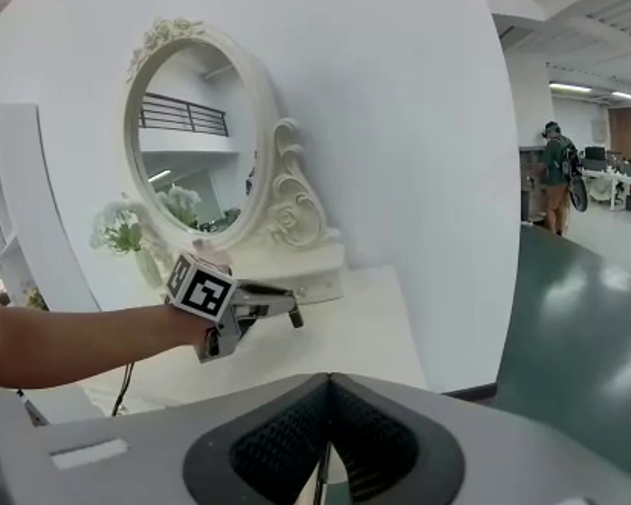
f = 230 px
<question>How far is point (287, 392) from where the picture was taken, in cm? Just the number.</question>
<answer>9.1</answer>
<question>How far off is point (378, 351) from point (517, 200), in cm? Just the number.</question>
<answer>59.7</answer>
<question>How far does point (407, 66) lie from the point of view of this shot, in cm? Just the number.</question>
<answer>44.7</answer>
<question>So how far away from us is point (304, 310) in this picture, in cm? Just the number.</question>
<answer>51.9</answer>
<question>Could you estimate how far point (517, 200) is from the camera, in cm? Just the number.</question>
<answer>51.7</answer>
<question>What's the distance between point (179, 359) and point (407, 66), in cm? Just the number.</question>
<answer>85.6</answer>
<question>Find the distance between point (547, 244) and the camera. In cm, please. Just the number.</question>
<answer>201.0</answer>
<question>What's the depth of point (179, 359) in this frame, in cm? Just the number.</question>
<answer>43.4</answer>
